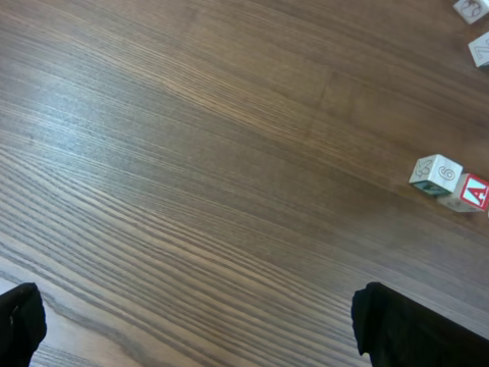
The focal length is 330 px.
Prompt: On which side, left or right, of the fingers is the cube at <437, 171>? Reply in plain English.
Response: The cube at <437, 171>? right.

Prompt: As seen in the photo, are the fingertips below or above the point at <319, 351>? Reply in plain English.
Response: The fingertips appear above the point at <319, 351> in the photo.

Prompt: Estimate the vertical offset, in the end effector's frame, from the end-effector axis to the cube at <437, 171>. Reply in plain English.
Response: Move the gripper 0.061 m down.

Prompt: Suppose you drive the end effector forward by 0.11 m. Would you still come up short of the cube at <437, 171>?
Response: Yes

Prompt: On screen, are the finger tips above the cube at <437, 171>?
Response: No.

